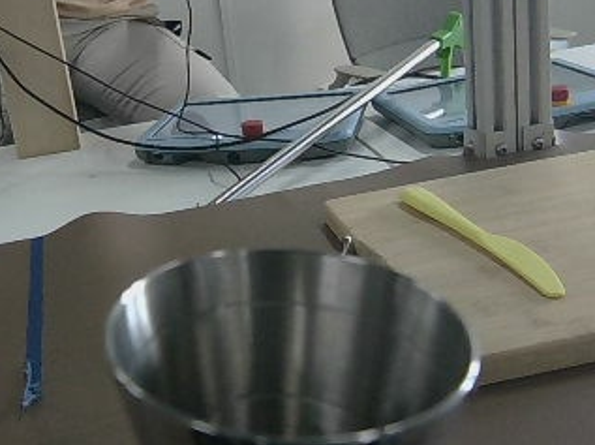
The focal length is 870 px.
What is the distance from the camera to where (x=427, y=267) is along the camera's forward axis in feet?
1.750

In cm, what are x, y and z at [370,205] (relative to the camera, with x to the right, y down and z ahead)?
(5.2, -1.2, 63.2)

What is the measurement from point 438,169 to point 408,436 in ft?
1.798

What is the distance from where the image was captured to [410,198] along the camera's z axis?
620 mm

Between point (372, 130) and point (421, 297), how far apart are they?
98.8 centimetres

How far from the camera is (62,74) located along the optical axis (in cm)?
122.6

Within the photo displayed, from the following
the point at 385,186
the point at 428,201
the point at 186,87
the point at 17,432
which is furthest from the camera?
the point at 186,87

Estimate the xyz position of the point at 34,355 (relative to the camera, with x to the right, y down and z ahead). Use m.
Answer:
(-0.155, 0.079, 0.509)

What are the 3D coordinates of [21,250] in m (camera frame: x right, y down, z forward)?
(-0.212, 0.022, 0.658)

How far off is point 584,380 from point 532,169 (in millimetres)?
255

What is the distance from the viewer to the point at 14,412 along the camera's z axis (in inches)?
17.99

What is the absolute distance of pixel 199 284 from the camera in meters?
0.239

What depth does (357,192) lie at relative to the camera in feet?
2.305

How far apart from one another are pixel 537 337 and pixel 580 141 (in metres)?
0.342

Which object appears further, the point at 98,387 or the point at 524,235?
the point at 524,235

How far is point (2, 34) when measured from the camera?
46.72 inches

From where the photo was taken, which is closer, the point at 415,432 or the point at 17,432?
the point at 415,432

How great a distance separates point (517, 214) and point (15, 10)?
0.848 m

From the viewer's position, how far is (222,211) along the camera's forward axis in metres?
0.694

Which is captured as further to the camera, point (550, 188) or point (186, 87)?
point (186, 87)

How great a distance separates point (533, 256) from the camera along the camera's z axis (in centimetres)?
52.9

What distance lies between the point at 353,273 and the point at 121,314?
0.064 metres

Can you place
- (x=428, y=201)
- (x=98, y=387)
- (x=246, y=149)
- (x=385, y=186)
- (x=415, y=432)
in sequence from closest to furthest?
(x=415, y=432)
(x=98, y=387)
(x=428, y=201)
(x=385, y=186)
(x=246, y=149)
